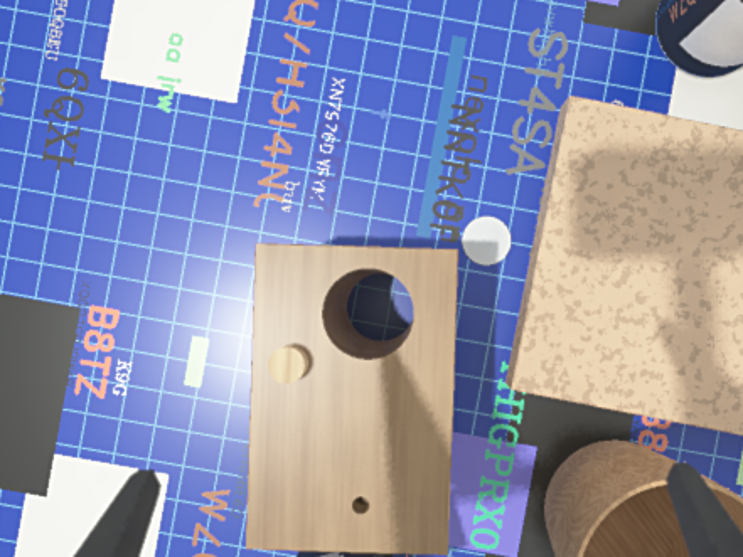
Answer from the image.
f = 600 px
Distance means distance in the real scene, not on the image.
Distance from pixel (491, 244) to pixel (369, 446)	12.4 cm
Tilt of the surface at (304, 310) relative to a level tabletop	0 degrees
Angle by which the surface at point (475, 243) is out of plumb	90 degrees
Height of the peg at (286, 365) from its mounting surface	0.7 cm
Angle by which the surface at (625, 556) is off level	0 degrees
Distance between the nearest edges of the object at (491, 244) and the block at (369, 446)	0.9 cm
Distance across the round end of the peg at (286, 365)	1.3 cm
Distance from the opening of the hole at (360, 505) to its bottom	1.0 cm
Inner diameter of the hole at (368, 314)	3.4 cm
